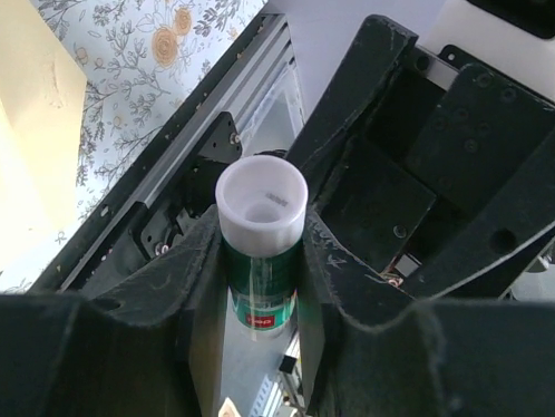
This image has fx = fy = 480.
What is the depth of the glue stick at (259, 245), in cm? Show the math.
Real size: about 1.7 cm
Edges: (226, 250), (300, 239)
Size in the image = sqrt((300 - 226)^2 + (250 - 239)^2) = 75 px
Depth = focal length * real size / size in the image = 480 * 1.7 / 75 = 10.9 cm
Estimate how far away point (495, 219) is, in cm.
15.7
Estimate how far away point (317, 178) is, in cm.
19.0
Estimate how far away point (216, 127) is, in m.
0.56
